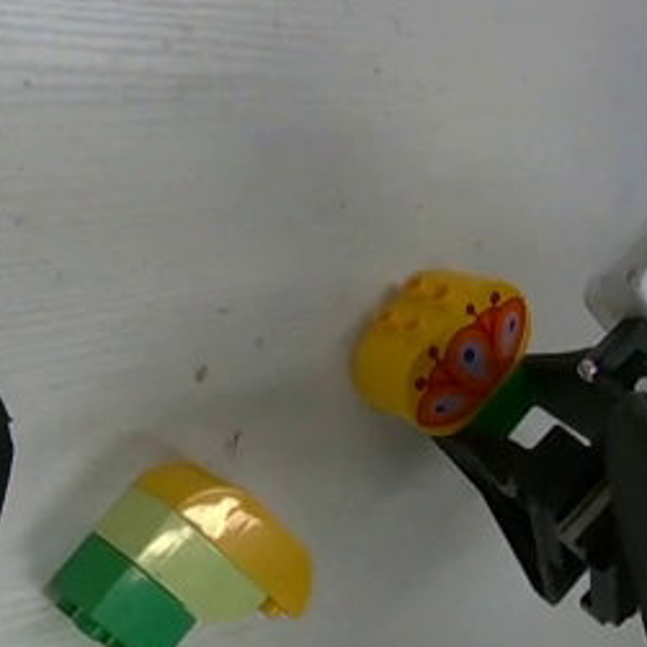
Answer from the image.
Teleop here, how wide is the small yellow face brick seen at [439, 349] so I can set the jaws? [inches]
~2.4 inches.
